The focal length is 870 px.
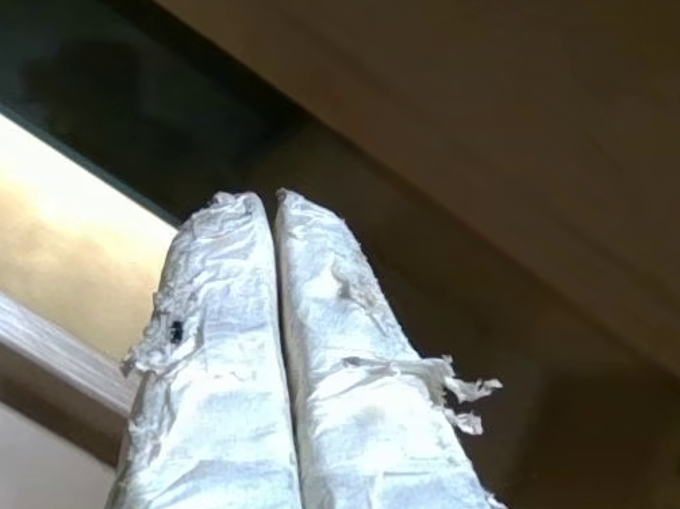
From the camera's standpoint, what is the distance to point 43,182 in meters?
0.529

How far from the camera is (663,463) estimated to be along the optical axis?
0.543 metres

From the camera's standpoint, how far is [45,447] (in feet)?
1.545

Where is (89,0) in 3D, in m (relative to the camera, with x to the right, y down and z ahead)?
(-0.163, -0.166, 0.558)

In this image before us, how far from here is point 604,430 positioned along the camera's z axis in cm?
58.3

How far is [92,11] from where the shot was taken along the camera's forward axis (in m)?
0.559

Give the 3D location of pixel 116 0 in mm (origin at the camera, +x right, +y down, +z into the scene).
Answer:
(-147, -168, 567)

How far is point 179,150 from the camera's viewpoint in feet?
1.858

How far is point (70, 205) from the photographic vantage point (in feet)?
1.754

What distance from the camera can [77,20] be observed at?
0.552 metres

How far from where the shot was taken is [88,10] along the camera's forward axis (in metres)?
0.557

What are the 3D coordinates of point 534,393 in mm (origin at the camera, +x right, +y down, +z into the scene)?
(130, 96, 626)
